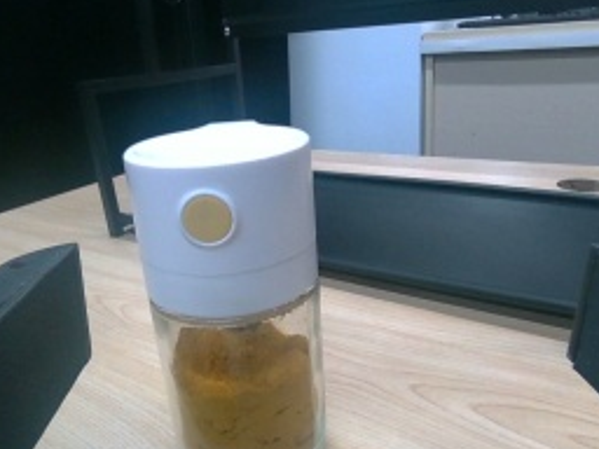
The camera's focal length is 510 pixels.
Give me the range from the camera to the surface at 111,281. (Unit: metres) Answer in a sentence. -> It's about 0.35 meters away.
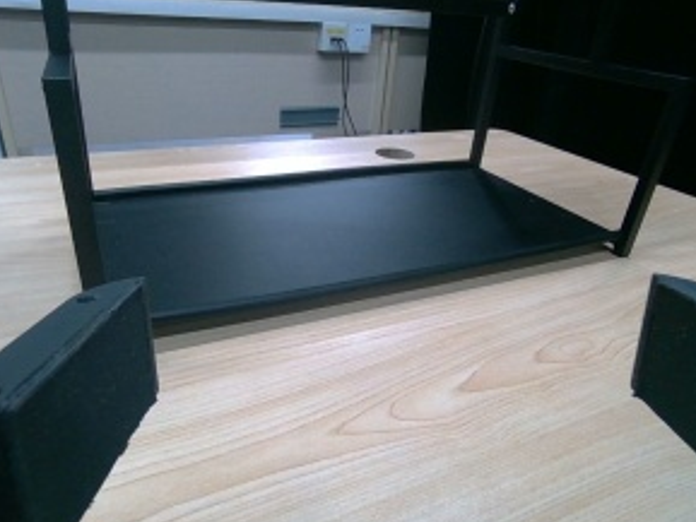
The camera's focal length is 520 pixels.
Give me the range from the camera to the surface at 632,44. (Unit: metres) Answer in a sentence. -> It's about 1.33 meters away.
